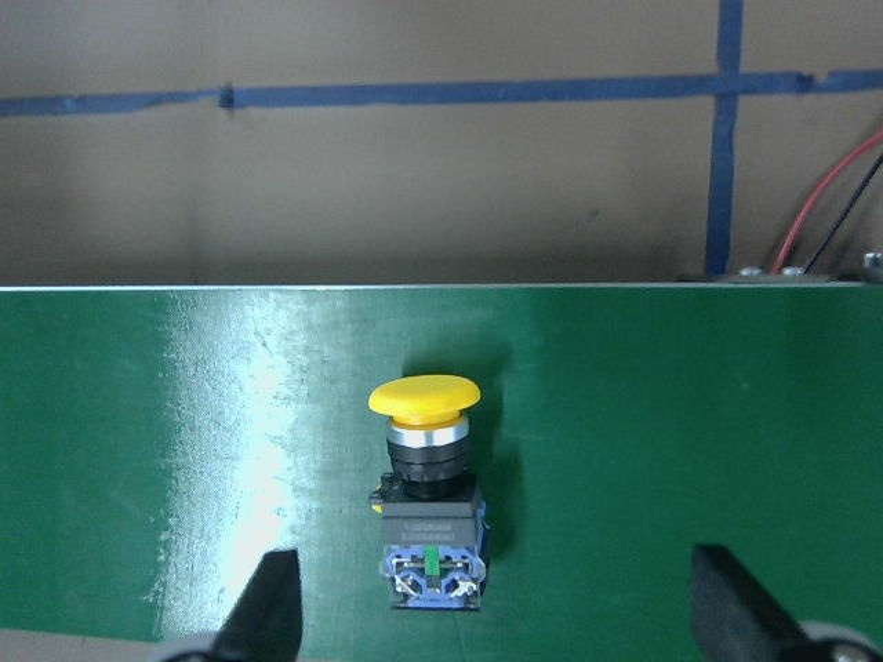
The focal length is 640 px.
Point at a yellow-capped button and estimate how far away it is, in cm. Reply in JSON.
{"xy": [428, 399], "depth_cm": 22.0}
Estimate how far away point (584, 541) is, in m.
0.242
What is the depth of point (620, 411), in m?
0.236
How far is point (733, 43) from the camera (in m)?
0.282
